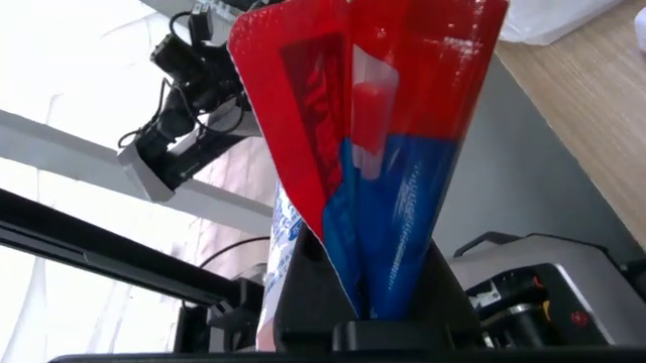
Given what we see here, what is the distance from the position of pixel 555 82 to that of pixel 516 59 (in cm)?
8.1

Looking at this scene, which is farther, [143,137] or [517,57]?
[143,137]

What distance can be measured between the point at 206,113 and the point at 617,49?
0.59 meters

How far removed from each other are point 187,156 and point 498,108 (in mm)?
1215

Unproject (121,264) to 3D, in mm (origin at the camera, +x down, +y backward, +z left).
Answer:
(81, -309, 191)

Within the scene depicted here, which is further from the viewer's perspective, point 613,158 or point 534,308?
point 534,308

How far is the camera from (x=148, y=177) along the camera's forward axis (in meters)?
0.64

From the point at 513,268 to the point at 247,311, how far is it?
87.0cm

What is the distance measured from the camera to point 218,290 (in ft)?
1.28

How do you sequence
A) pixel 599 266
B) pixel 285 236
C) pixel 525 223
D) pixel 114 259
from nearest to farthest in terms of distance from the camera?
pixel 285 236, pixel 114 259, pixel 599 266, pixel 525 223

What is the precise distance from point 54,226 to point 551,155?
4.209ft

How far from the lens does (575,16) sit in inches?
16.28

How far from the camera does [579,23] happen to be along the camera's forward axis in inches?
16.60

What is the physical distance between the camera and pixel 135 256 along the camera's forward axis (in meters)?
0.32

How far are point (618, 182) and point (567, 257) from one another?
0.66 meters

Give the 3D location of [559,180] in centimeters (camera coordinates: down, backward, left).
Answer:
(0.7, -104.4, -74.7)

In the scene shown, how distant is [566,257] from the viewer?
2.860 ft

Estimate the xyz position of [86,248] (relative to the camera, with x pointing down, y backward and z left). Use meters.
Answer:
(0.061, -0.286, 0.208)

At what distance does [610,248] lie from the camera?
873 millimetres

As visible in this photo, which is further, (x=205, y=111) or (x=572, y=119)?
(x=205, y=111)

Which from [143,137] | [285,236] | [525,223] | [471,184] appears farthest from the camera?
[471,184]

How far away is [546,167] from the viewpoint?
1.09 metres

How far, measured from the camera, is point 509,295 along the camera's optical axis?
0.96m
